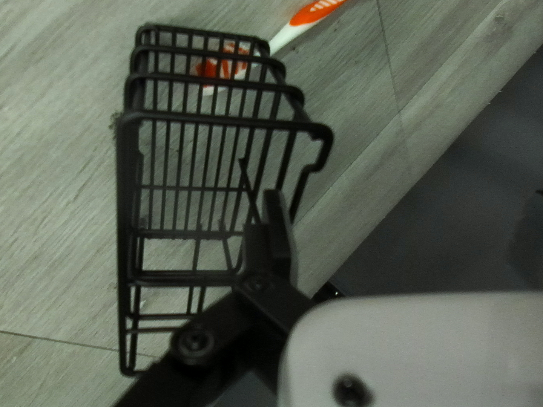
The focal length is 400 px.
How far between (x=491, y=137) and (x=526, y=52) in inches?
4.24

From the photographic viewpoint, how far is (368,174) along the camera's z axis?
413mm

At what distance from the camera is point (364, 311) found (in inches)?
3.23

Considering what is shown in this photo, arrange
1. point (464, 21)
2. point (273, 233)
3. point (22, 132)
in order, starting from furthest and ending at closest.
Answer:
point (464, 21), point (22, 132), point (273, 233)

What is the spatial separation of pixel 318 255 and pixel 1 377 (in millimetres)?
303

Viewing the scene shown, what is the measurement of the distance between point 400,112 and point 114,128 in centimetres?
27.6

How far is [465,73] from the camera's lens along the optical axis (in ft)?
1.41

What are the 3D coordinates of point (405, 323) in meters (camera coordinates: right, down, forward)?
(0.025, 0.023, 0.080)

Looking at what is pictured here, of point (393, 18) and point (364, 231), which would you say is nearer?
point (393, 18)

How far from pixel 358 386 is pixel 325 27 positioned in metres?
0.24

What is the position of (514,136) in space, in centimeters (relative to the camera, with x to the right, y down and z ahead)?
(31.1, -8.6, 55.1)

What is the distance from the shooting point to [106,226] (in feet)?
0.75

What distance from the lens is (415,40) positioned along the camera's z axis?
33.5 cm

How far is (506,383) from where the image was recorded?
2.77 inches

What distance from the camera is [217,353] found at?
0.310ft

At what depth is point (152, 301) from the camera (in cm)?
29.7

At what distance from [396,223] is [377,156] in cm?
21.3

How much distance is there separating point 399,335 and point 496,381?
0.02m

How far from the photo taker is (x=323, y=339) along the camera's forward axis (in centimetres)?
7.7

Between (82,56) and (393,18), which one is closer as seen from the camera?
(82,56)

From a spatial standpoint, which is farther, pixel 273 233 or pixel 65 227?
pixel 65 227

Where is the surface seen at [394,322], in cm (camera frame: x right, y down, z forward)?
(2.3, 2.3, 8.0)

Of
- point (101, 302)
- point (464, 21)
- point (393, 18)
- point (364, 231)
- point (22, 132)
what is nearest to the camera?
point (22, 132)
